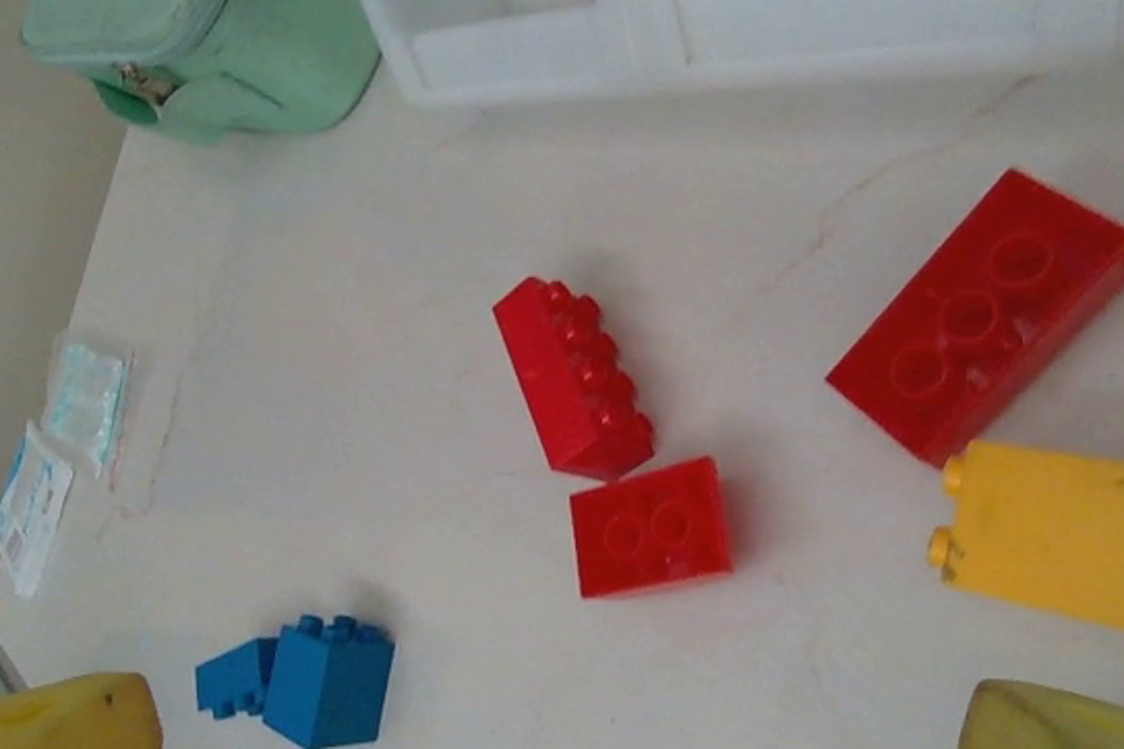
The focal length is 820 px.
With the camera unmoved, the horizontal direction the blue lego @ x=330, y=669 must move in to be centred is right.
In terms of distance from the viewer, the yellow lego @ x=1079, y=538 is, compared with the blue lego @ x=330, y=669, closer.
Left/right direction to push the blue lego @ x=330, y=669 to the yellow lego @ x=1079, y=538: right.
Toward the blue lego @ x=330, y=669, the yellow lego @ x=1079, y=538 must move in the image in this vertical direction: down.
